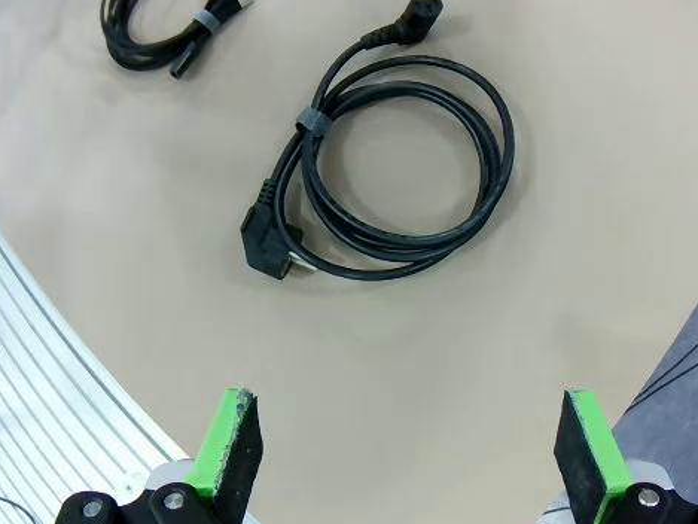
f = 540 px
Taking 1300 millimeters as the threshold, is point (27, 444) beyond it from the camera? no
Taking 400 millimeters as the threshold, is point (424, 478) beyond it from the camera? no
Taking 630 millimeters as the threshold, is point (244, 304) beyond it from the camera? no
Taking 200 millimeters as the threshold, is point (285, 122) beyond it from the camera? yes
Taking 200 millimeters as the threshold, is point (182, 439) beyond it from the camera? yes
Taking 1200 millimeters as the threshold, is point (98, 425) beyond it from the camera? no
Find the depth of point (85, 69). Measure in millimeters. 449 millimeters
